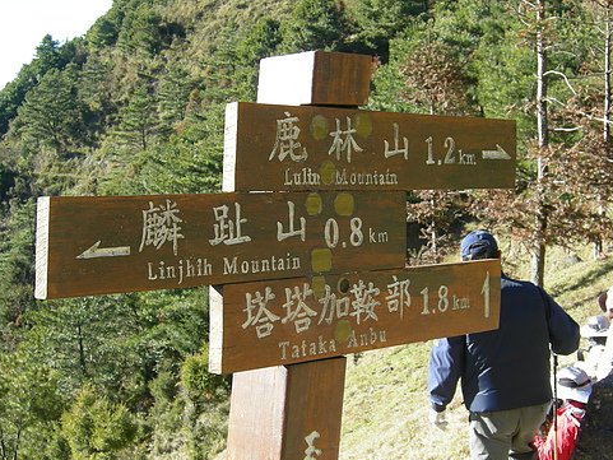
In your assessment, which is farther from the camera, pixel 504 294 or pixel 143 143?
pixel 143 143

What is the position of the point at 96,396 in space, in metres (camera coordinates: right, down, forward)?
(-6.78, 5.38, 24.26)

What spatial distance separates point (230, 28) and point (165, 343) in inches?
1501

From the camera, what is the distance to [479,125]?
2838mm

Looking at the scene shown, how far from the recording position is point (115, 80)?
67180 millimetres

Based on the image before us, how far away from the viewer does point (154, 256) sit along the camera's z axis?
6.77 ft

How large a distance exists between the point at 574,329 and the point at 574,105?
29.5 ft

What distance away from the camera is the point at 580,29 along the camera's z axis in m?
21.2

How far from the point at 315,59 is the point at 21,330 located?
39716mm

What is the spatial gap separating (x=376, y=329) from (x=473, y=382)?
861mm

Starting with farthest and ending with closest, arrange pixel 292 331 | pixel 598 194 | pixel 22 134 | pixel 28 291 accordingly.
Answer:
pixel 22 134, pixel 28 291, pixel 598 194, pixel 292 331

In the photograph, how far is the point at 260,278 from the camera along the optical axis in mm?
2270

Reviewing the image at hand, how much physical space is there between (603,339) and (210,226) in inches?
117

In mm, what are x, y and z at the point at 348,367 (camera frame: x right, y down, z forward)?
(822, 2689, 14659)

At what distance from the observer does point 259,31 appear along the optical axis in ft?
153

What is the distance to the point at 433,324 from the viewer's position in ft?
8.81

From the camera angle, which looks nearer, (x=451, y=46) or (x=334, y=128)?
(x=334, y=128)

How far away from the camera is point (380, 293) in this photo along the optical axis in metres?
2.56

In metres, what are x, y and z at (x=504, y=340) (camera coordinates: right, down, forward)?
(0.84, 0.47, 3.17)

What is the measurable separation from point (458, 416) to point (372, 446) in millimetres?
1100

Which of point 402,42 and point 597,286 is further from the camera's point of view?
point 402,42

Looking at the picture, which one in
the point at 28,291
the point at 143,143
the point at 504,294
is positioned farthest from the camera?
the point at 143,143

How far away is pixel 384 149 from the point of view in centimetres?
257
